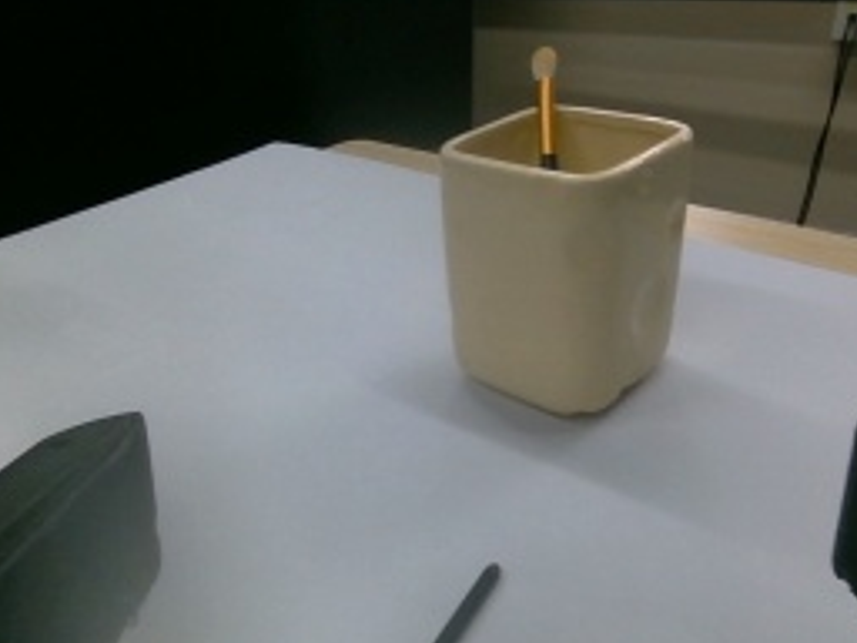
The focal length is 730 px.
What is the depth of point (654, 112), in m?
1.526
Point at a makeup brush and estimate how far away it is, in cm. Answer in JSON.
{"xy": [543, 61], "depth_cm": 32.6}
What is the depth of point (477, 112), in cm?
181.0
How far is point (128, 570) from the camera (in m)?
0.082
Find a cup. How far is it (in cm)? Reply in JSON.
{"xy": [564, 232], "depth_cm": 26.4}
